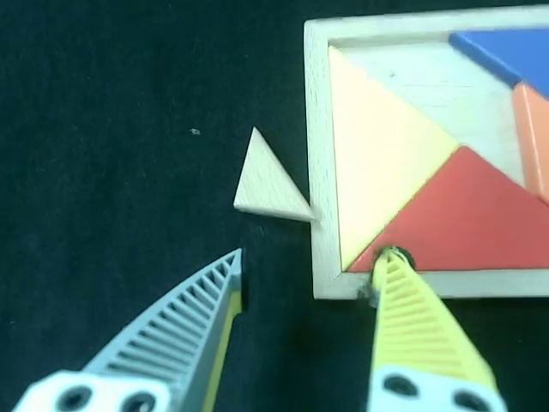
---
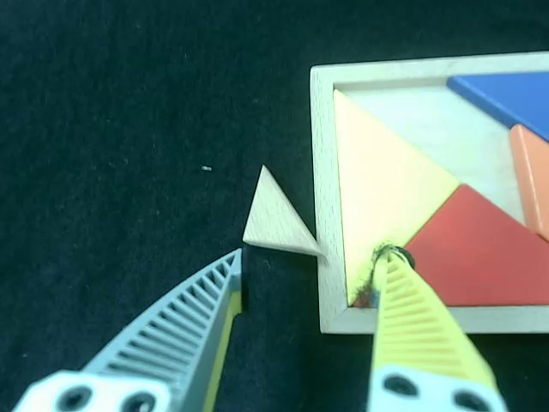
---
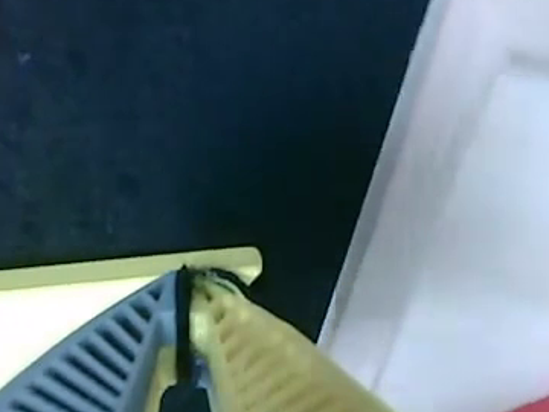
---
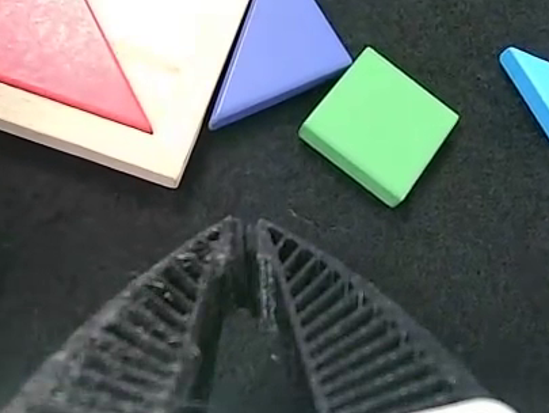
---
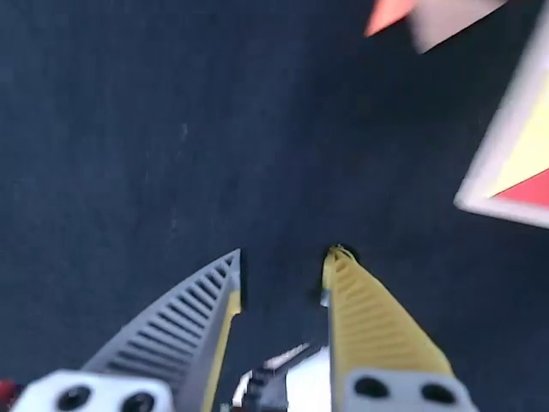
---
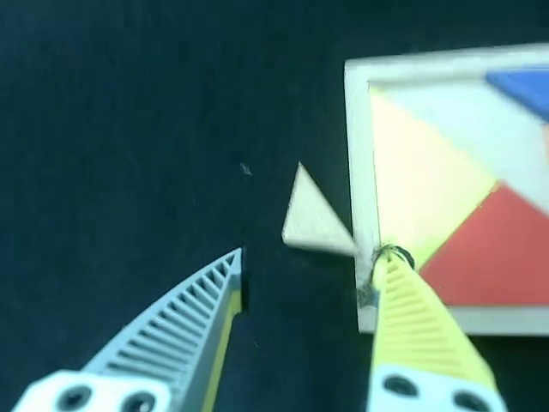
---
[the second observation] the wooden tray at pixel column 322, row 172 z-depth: 17 cm
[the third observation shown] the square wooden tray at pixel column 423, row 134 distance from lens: 11 cm
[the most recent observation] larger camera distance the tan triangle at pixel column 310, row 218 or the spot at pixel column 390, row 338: The tan triangle at pixel column 310, row 218
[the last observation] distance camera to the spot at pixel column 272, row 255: 17 cm
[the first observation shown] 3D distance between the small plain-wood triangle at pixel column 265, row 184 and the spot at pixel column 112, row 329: 8 cm
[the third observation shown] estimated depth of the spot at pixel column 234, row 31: 10 cm
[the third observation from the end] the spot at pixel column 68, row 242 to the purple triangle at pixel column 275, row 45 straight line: 8 cm
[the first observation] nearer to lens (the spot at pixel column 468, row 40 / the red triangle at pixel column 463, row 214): The red triangle at pixel column 463, row 214
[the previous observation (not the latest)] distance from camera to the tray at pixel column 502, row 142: 19 cm
